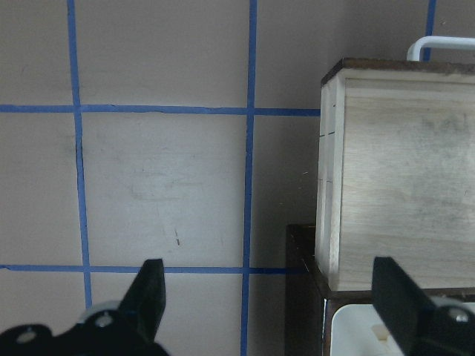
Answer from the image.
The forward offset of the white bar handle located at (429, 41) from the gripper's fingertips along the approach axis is 8.7 in.
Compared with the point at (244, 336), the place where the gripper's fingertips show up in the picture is higher.
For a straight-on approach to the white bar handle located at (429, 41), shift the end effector 6.6 in right and 5.2 in up.
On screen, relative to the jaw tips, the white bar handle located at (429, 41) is higher.
